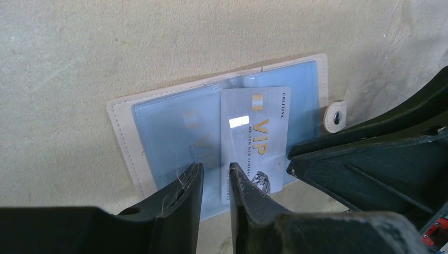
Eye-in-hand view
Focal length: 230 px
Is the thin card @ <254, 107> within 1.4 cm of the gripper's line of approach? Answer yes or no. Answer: no
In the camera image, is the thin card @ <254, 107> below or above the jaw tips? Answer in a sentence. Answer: The thin card @ <254, 107> appears above the jaw tips in the camera image.
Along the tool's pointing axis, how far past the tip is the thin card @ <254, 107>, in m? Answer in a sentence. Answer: Ignoring sideways offset, the thin card @ <254, 107> is ahead of the fingertips along the approach axis by 0.040 m.
